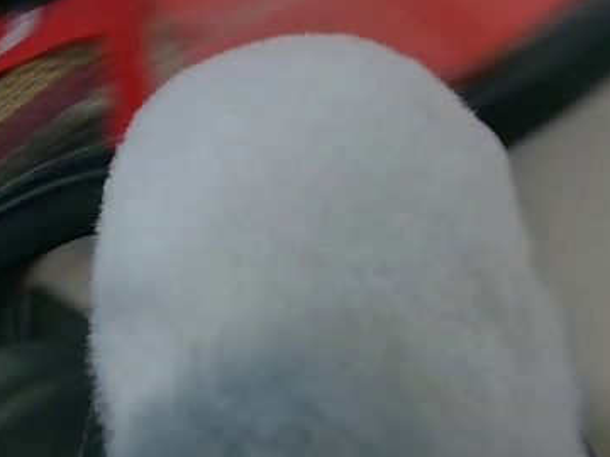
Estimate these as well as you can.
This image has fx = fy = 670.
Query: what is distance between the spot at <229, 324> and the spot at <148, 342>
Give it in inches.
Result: 0.4 in
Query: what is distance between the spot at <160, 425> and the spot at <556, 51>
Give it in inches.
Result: 4.1 in
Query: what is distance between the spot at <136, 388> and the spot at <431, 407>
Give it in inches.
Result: 1.4 in
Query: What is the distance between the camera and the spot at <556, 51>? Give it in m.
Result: 0.135 m
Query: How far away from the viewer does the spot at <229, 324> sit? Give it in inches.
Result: 3.3 in
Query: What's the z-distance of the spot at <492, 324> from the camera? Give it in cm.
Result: 9.5 cm
